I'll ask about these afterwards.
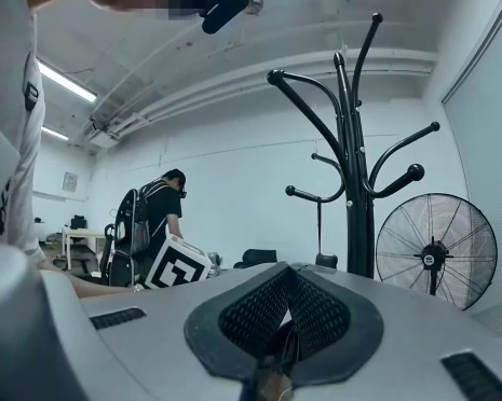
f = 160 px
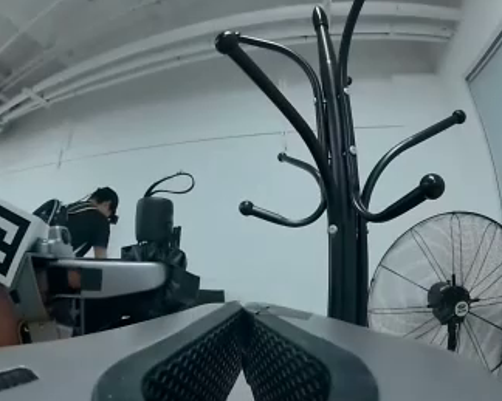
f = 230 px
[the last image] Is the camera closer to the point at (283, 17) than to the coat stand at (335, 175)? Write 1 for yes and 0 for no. 0
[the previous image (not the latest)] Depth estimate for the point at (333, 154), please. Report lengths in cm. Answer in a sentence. From the lens, the point at (333, 154) is about 144.3 centimetres away.
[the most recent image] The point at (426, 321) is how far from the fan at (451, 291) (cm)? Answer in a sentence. The Euclidean distance from the fan at (451, 291) to the point at (426, 321) measures 17.2 centimetres.
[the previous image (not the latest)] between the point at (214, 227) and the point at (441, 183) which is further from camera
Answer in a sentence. Ranking the point at (214, 227) and the point at (441, 183) by depth, the farther comes out as the point at (214, 227).
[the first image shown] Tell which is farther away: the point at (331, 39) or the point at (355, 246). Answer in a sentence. Between the point at (355, 246) and the point at (331, 39), the one that lies farther from the camera is the point at (331, 39).
